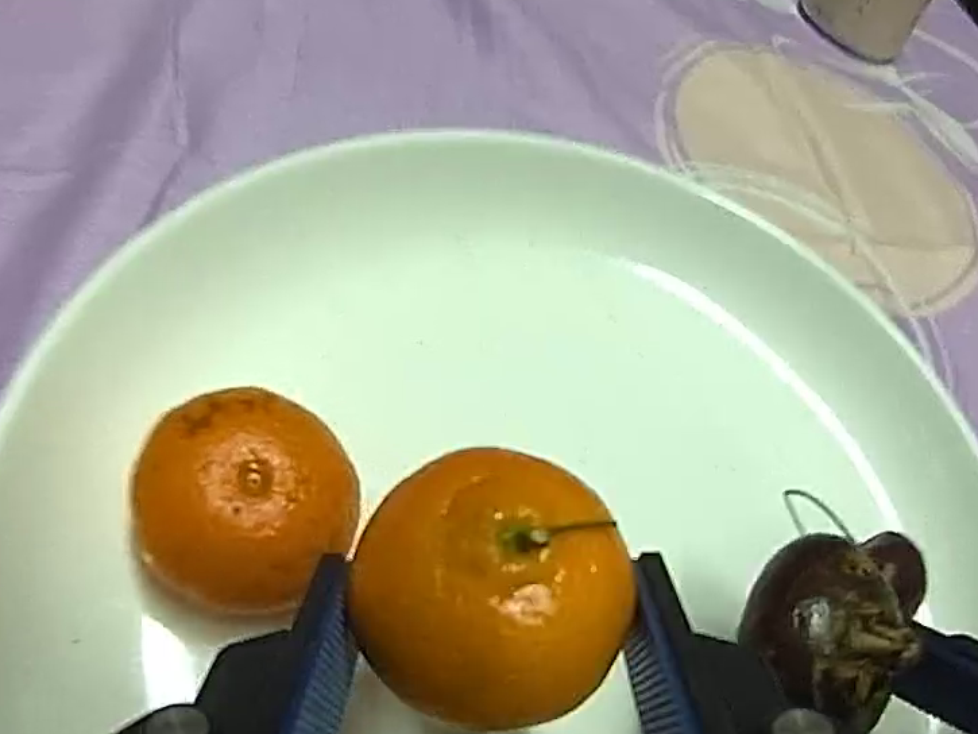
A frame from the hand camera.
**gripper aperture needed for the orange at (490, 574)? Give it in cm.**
Probably around 3.7 cm.

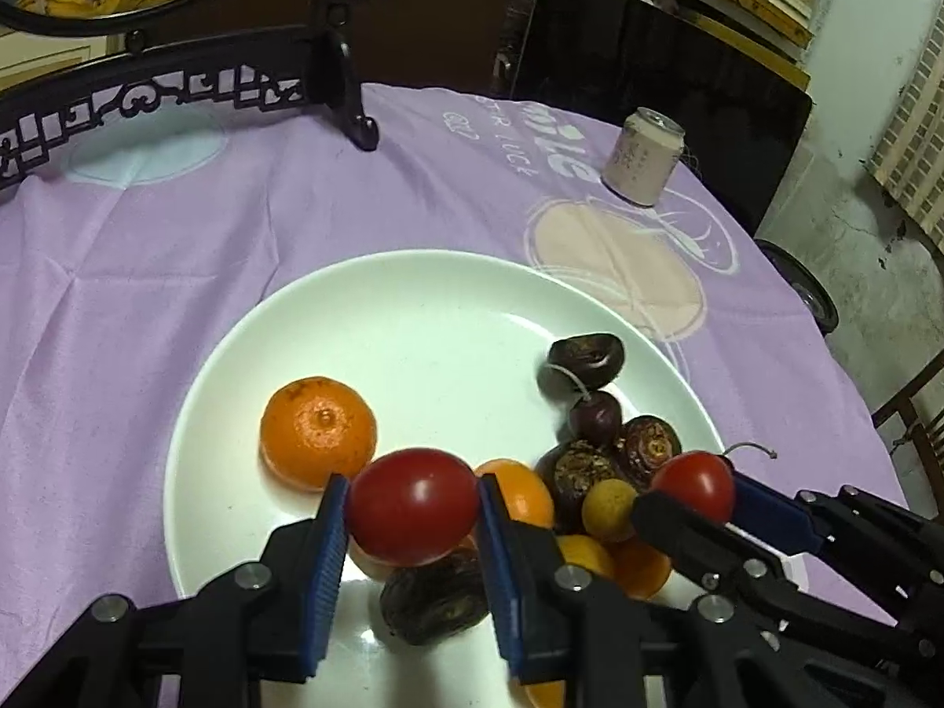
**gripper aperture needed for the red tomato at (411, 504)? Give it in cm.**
Probably around 3.0 cm.

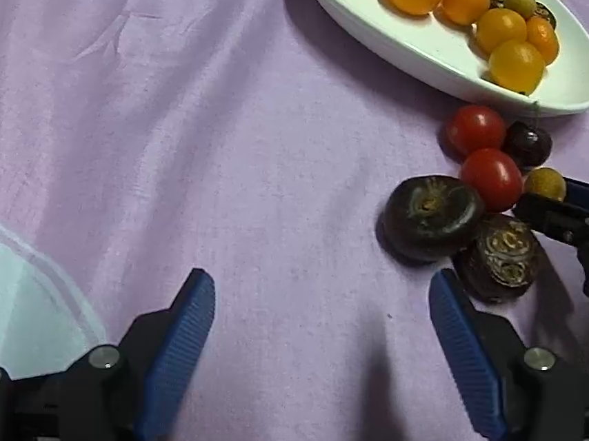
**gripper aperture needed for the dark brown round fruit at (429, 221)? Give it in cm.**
Probably around 3.8 cm.

